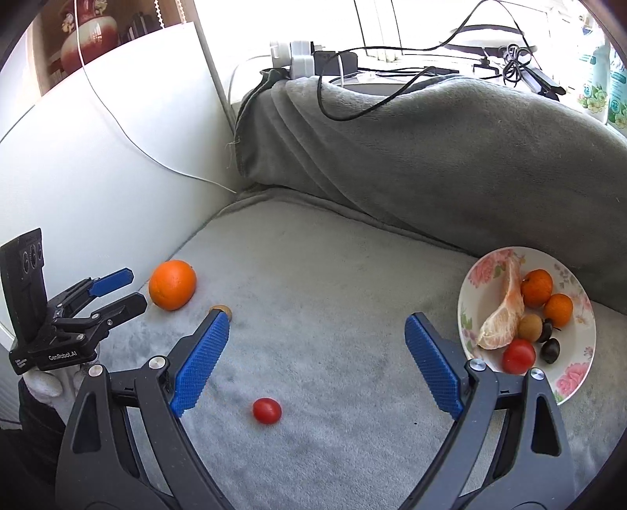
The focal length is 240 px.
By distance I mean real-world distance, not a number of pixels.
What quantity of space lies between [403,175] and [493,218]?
109 mm

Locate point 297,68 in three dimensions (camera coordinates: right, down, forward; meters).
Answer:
(-0.024, -0.248, 0.267)

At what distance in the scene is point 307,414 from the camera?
0.173m

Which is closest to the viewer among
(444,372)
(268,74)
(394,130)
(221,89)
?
(444,372)

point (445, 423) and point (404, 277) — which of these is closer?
point (445, 423)

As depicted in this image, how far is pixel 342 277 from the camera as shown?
0.900 ft

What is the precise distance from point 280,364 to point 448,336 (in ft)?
0.538

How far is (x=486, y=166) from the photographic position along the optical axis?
16.6 cm

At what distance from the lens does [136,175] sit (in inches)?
11.93

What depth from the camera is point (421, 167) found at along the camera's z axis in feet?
0.695

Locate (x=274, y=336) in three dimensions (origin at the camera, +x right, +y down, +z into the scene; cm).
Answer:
(-4.3, 9.2, 23.9)

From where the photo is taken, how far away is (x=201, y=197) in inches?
16.45

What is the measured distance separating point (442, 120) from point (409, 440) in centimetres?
26.9

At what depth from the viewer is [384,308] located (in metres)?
0.233

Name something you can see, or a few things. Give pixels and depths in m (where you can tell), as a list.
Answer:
- floral plate (576,377)
- peeled citrus segment (504,318): 0.150 m
- grey blanket (353,314): 0.238 m
- red cherry tomato (267,410): 0.164 m

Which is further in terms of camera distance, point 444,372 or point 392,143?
point 392,143

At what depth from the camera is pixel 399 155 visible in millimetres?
218

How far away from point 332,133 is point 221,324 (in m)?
0.237
